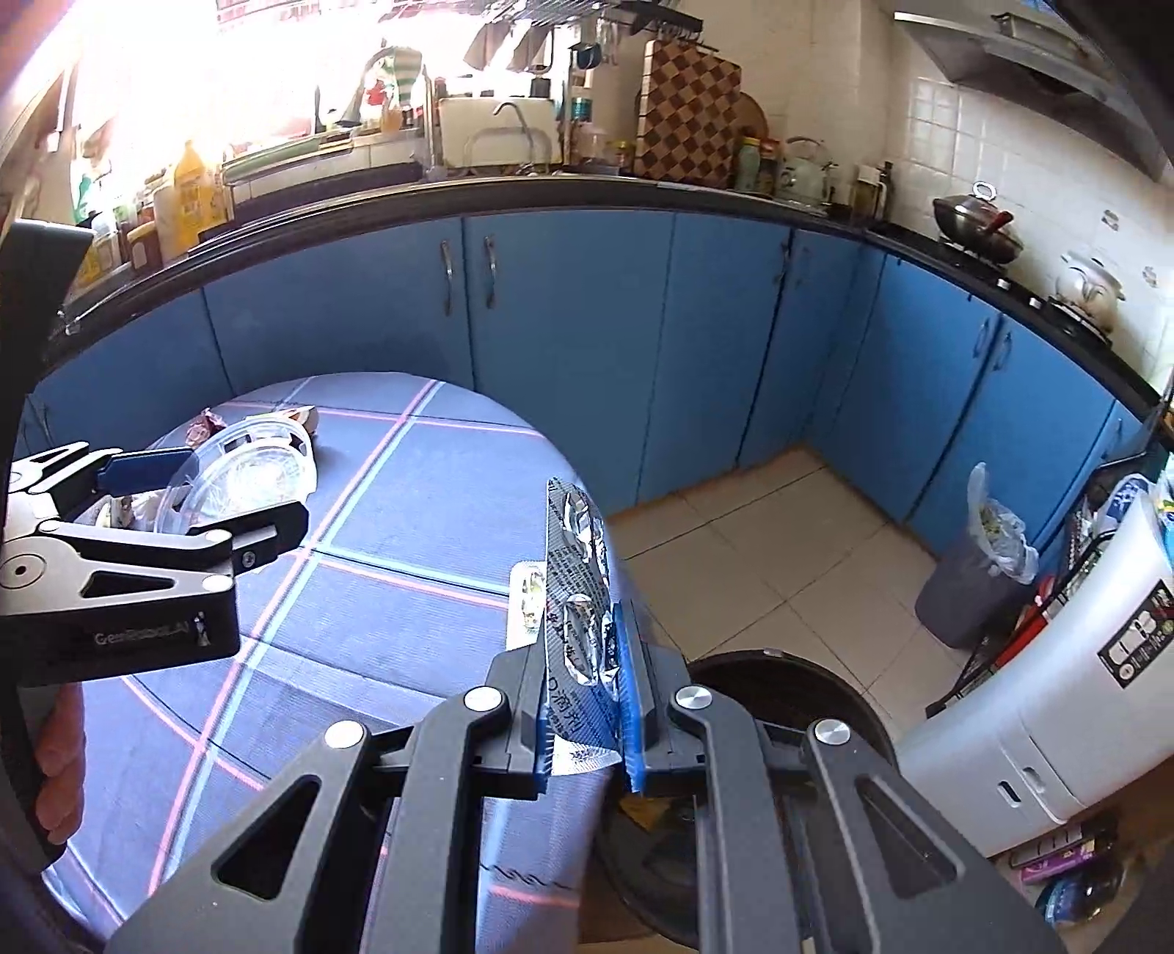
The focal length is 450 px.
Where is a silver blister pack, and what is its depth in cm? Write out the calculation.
Location: (577, 588)
Edges: (543, 619), (614, 615)
Apparent size = √((614 - 543)² + (619 - 615)²) = 71 px
Real size ≈ 1.7 cm
Depth = focal length · real size / apparent size = 450 · 1.7 / 71 = 10.8 cm
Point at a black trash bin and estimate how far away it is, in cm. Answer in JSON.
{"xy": [800, 683], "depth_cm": 29.7}
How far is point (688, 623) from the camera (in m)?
0.935
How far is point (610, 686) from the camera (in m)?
0.087
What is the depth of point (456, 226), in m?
0.519
